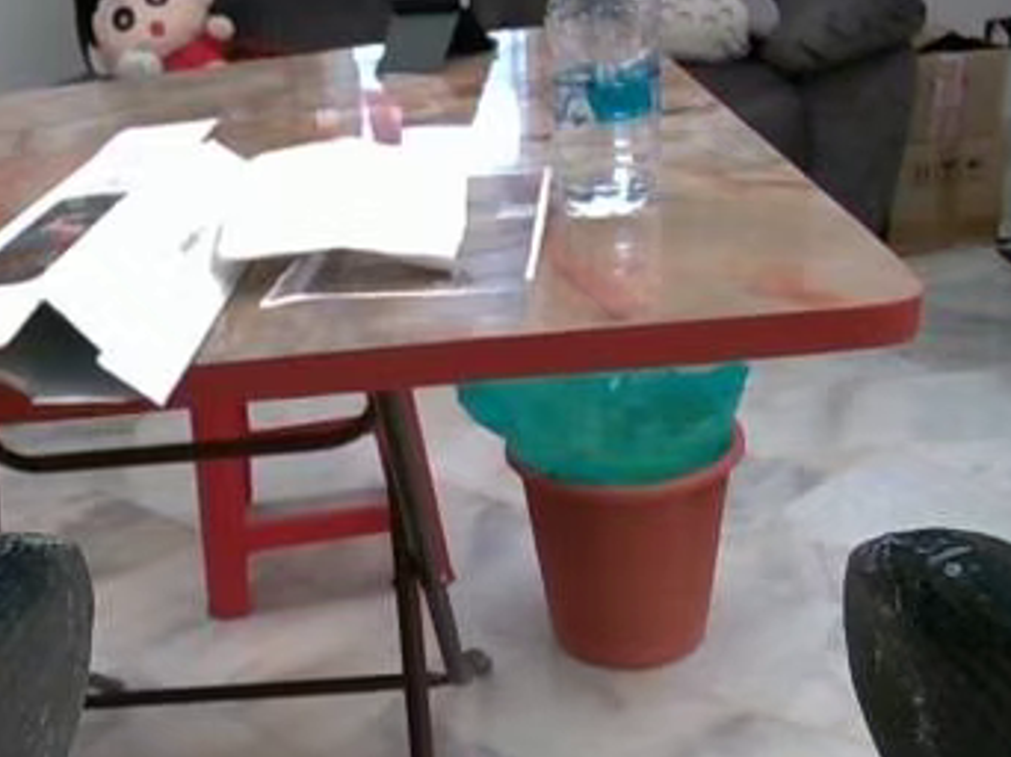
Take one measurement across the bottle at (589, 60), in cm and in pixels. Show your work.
True span ≈ 5.0 cm
Edge pixels: (551, 60), (657, 60)
Span in pixels = 657 − 551 = 106 px
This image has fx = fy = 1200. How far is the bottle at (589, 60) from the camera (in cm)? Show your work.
Depth = focal length × true span ÷ span in pixels = 1200 × 5.0 ÷ 106 = 56.6 cm
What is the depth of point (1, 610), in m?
0.08
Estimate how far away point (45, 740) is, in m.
0.09
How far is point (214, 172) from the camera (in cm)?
64.0
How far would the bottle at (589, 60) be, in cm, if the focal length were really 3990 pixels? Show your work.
Depth = focal length × true span ÷ span in pixels = 3990 × 5.0 ÷ 106 = 188.2 cm
